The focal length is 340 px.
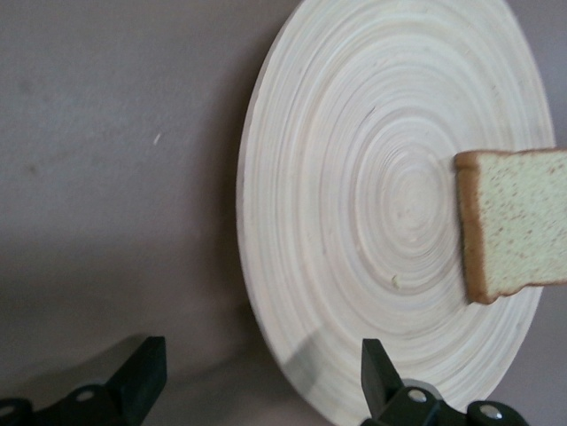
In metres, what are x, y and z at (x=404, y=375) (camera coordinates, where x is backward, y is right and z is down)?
(-0.228, 0.079, 0.106)

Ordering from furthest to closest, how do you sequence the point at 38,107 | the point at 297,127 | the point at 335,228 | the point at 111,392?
the point at 335,228
the point at 297,127
the point at 38,107
the point at 111,392

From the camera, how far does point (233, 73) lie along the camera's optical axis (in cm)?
17.9

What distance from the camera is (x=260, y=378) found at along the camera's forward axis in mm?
192

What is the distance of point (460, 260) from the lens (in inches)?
10.71

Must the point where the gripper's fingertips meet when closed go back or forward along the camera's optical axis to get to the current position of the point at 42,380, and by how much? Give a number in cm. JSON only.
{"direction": "back", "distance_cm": 2.6}

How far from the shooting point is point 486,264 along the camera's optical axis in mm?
257

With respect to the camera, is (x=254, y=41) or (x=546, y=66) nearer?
(x=254, y=41)

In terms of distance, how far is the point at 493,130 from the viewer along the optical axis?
27.8cm

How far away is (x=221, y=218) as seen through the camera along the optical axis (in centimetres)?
17.8

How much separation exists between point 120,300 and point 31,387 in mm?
44

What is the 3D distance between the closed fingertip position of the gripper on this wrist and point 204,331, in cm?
3.3

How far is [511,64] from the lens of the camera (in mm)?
268

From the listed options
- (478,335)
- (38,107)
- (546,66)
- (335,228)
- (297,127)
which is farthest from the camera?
(546,66)

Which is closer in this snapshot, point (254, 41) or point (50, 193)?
point (50, 193)

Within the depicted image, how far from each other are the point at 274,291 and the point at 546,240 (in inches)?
9.42

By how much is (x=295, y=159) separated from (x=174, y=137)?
59 mm

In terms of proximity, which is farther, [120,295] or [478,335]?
[478,335]

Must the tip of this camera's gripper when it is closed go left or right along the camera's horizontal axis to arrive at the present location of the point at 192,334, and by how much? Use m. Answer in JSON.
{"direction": "left", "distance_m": 0.036}

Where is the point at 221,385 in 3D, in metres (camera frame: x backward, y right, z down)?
(-0.180, -0.034, 0.089)

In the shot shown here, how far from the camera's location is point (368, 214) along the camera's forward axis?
0.720 feet

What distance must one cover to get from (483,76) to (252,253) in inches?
9.25

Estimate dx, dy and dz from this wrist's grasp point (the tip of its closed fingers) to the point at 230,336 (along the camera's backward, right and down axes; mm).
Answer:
(-18, -19, 1)

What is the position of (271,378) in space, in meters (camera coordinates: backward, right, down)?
(-0.196, -0.008, 0.093)

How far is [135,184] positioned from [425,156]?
0.196 m

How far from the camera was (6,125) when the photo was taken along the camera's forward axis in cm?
13.0

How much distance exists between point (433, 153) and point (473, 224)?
2.45 inches
